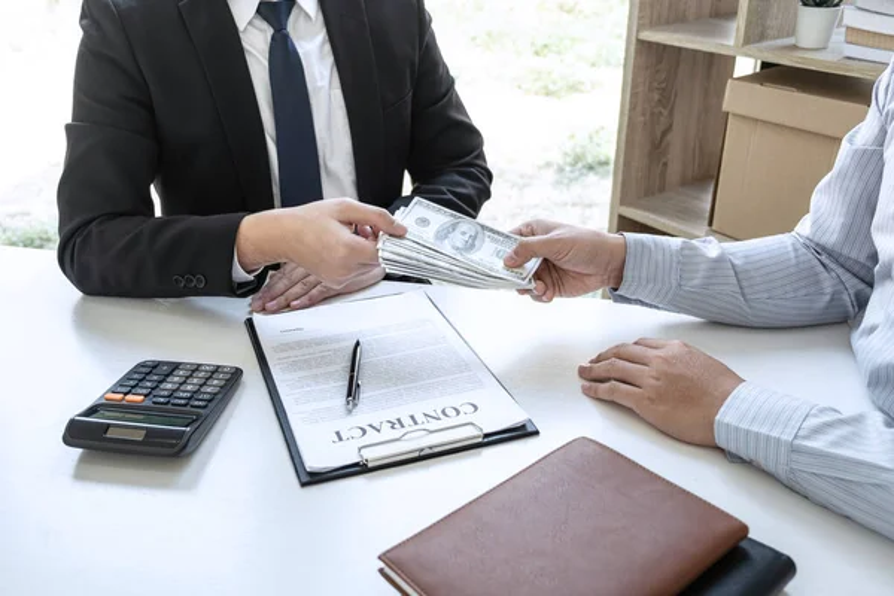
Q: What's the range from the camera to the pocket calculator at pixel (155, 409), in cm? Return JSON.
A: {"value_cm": 120.4}
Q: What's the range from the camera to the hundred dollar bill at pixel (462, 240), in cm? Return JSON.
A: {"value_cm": 138.7}
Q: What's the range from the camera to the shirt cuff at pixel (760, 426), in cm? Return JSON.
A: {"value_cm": 116.6}
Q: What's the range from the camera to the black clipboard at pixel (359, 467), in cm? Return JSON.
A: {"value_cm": 116.3}
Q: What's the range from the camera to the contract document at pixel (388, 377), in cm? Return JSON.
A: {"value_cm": 128.2}
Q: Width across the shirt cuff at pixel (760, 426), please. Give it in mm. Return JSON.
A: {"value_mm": 68}
